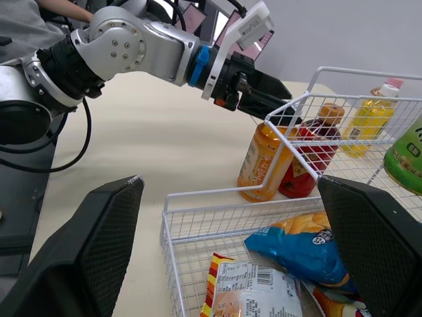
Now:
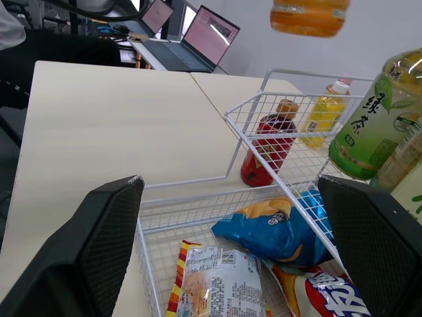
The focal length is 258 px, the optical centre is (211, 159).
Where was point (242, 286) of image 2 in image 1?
[280, 313]
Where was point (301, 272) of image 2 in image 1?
[348, 300]
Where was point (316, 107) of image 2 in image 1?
[360, 111]
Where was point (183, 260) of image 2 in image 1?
[214, 276]
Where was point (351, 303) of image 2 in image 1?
out of view
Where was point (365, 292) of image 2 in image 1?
on the gripper
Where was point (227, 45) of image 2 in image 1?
[259, 50]
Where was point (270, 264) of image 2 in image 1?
[311, 287]
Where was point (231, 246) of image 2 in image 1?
[265, 262]
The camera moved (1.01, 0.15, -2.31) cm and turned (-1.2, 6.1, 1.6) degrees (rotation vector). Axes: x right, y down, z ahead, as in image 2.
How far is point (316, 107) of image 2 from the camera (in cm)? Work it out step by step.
Same point in image 1: (360, 111)
Lens distortion: small
Corrected for the turn = (360, 111) rotated by (1.2, -6.1, -1.6) degrees = (325, 104)
Parallax in x = 325 − 316 = 9 px, too small to triangulate
Depth by eye ≈ 52.9 cm
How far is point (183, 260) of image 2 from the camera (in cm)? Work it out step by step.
Same point in image 1: (214, 276)
Lens distortion: small
Corrected for the turn = (214, 276) rotated by (1.2, -6.1, -1.6) degrees = (190, 270)
Parallax in y = 270 − 260 = 10 px
Pixels from centre = 270 − 159 = 111 px
Depth = (focal length × move down − pixels from centre × move ahead) / parallax = (258 × 0.15 − 111 × (-2.31)) / 10 = (38.7 − (-256.41)) / 10 = 295.11 / 10 = 29.5 cm
